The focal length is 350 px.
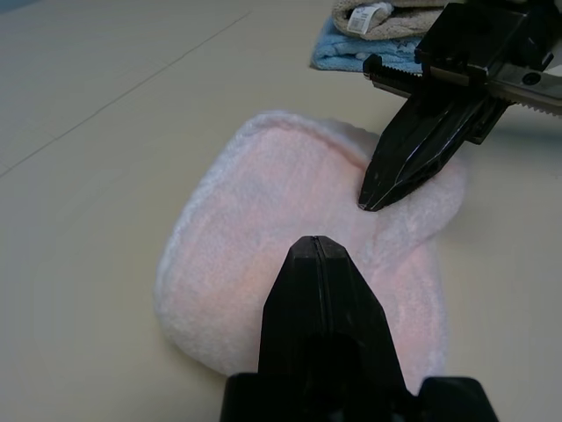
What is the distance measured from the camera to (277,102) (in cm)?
36.4

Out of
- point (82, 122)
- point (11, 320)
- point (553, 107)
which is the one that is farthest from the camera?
point (82, 122)

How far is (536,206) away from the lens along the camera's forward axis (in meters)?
0.24

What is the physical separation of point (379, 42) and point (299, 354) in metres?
0.38

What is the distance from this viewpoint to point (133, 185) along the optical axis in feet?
0.96

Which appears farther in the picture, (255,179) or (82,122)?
(82,122)

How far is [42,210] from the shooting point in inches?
11.08

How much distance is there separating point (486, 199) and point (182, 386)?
23.2 centimetres

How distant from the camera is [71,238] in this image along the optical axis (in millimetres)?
256

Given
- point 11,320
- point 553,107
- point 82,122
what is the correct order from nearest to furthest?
point 553,107
point 11,320
point 82,122

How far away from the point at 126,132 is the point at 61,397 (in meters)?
0.25

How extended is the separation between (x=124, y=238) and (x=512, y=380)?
24.9 cm

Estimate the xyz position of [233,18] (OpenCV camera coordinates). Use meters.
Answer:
(-0.080, -0.325, 0.572)

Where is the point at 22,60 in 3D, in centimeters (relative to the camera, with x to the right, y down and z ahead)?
(-39.6, -23.5, 52.6)

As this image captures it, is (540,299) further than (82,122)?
No

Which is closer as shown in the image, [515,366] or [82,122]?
[515,366]

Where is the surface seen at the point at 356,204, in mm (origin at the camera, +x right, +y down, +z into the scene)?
(39, -5, 180)

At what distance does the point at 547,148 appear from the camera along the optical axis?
10.93 inches

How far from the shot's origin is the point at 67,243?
25.3 centimetres

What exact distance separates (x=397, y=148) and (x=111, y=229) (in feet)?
0.69

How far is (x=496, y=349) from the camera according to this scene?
0.18 m

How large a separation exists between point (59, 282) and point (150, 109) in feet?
0.72

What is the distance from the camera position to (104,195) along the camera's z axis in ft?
0.94
